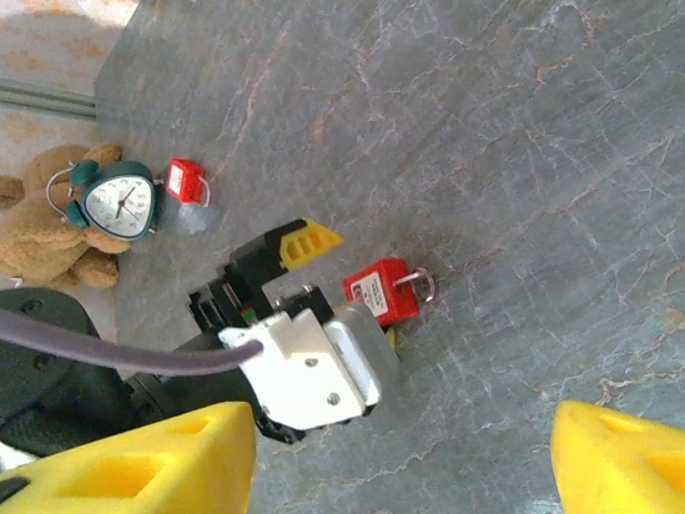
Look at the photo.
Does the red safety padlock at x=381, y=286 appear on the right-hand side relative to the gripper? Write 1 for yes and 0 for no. 0
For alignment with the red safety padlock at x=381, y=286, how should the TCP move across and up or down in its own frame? left 1.4 cm, down 9.0 cm
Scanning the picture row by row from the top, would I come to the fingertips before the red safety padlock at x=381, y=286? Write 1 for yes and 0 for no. 0
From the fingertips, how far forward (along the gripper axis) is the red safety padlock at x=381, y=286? 20.0 cm
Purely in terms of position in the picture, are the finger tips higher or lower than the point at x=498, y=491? higher
